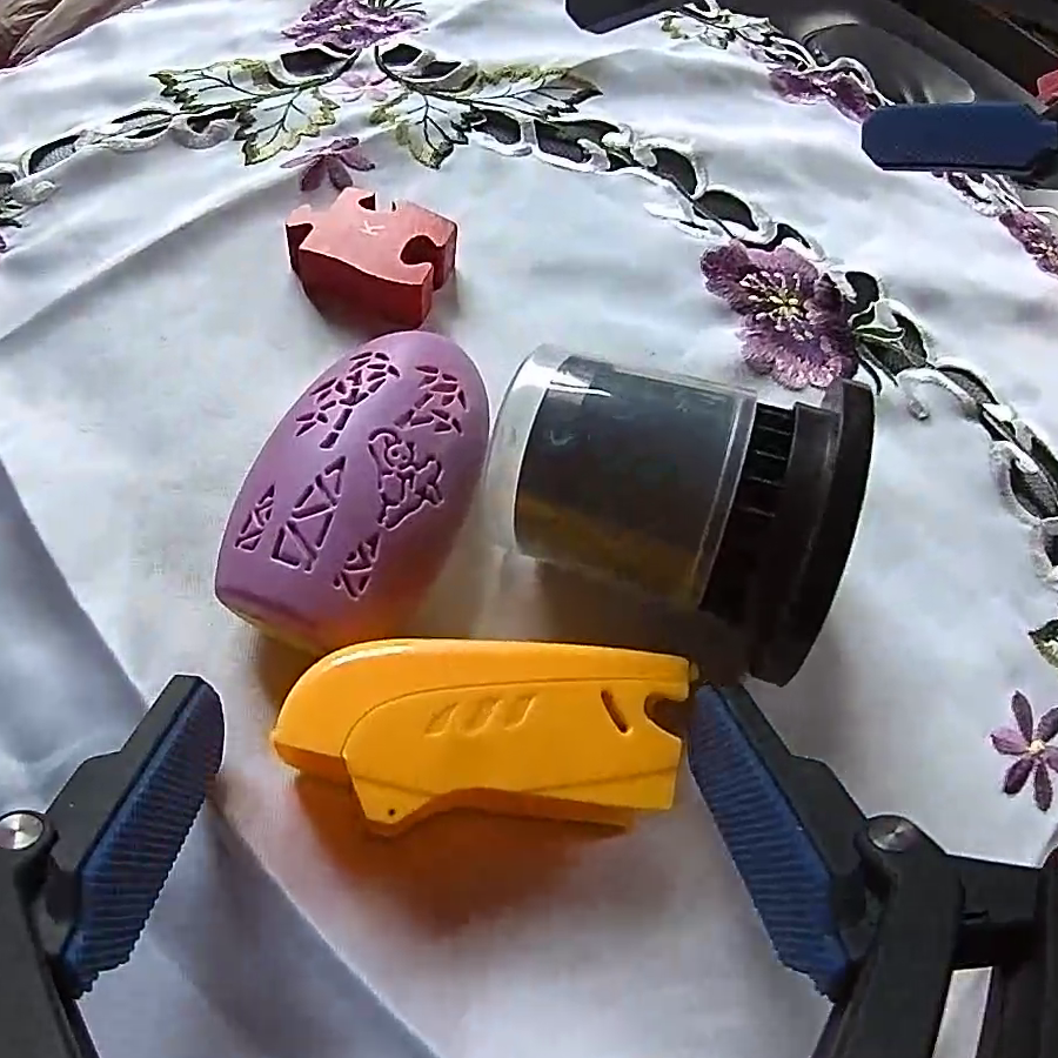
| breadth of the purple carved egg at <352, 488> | 4.1 cm. |
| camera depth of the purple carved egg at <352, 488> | 12.8 cm. |
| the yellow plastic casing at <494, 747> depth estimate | 10.5 cm. |
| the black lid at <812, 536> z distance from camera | 10.4 cm. |
